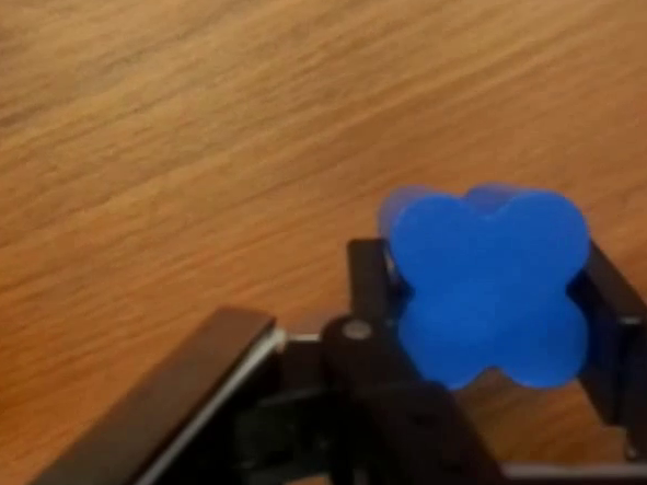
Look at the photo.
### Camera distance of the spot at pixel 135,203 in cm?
About 23.9 cm.

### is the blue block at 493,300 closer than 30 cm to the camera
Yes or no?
Yes.

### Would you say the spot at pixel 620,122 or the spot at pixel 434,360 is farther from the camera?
The spot at pixel 620,122.

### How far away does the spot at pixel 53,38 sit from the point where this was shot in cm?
About 23.9 cm.

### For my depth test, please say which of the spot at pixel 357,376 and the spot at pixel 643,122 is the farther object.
The spot at pixel 643,122.

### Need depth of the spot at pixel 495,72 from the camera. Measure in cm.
About 22.7 cm.

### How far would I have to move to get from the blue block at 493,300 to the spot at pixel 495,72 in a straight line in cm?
About 10.0 cm.

